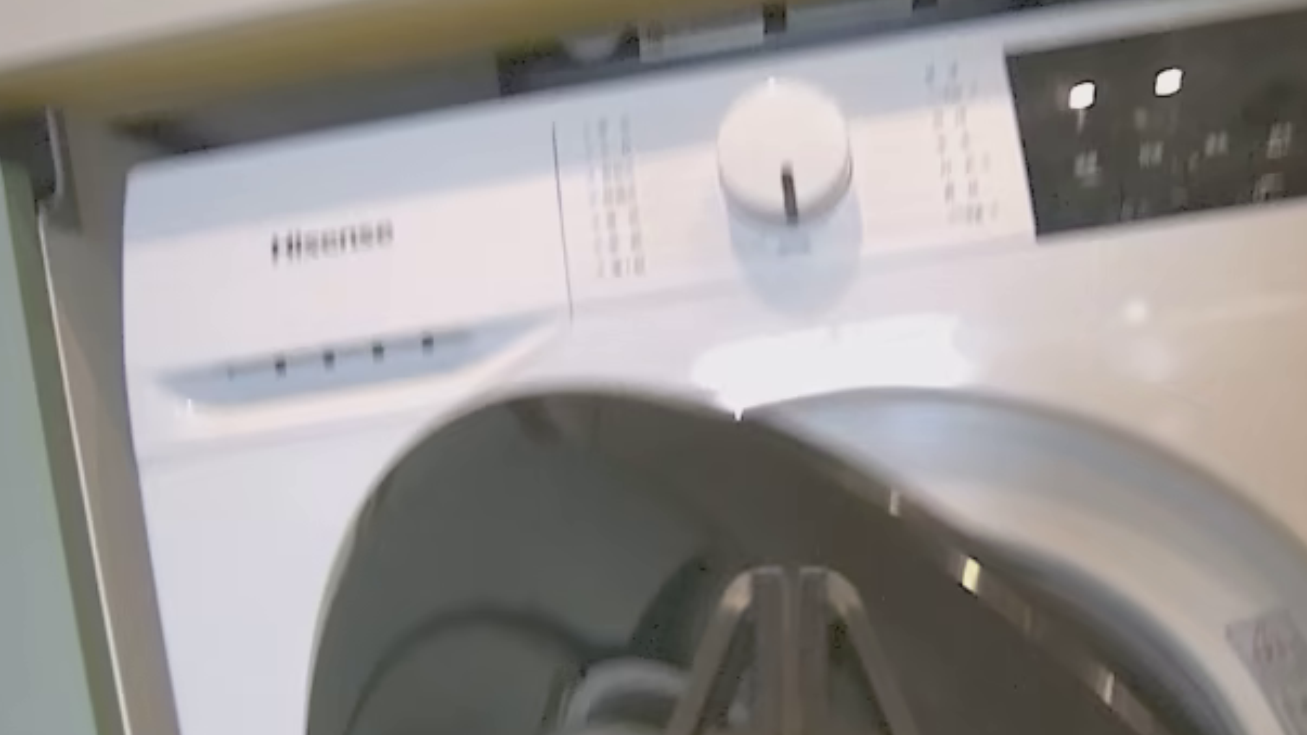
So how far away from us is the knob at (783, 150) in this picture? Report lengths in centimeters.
40.7
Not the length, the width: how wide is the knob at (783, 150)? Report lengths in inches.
2.1
